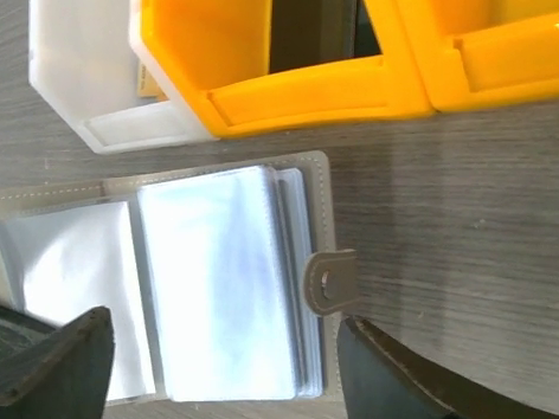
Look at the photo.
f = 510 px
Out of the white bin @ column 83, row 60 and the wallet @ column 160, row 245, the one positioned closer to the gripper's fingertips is the wallet.
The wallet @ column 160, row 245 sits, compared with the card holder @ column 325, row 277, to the left in the photo.
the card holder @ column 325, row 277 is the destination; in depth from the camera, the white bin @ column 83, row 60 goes closer
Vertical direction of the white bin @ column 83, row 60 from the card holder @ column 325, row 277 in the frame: up
